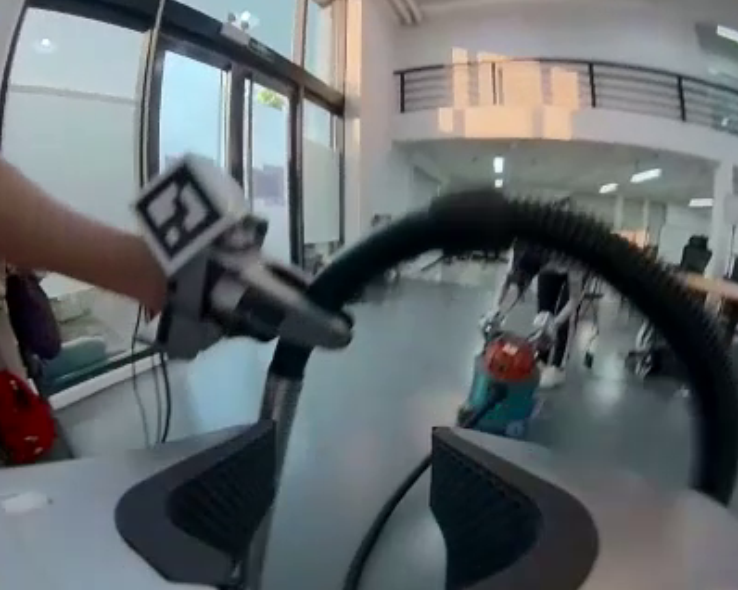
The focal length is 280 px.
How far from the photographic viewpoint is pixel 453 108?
375.9cm

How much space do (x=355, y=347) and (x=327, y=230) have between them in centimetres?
188.2

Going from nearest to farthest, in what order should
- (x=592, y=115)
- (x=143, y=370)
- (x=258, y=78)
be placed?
1. (x=143, y=370)
2. (x=258, y=78)
3. (x=592, y=115)

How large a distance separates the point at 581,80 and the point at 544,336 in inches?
170.33

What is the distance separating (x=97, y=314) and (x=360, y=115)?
11.548 feet

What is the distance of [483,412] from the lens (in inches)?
41.33

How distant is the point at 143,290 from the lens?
191mm

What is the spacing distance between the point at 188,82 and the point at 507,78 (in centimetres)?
428.4

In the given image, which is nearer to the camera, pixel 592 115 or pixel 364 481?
pixel 364 481

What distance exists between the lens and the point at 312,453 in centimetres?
112.5

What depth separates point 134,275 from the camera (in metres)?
0.186

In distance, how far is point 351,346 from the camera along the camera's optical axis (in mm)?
2196

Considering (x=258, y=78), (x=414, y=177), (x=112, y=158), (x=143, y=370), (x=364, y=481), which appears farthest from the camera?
(x=414, y=177)

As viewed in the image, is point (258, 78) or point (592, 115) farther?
point (592, 115)

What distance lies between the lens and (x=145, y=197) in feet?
0.510

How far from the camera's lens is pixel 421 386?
165.5cm

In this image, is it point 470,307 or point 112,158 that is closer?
point 112,158

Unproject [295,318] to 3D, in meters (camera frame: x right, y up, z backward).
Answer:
(-0.054, -0.017, -0.202)

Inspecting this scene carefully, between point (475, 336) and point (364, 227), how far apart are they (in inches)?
84.34

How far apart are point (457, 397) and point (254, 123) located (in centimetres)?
272.9

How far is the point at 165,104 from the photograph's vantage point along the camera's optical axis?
57.72 inches

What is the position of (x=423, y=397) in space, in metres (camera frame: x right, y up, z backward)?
(0.313, -0.584, -1.537)

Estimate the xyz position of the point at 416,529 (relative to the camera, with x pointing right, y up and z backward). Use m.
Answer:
(0.167, -0.791, -0.787)
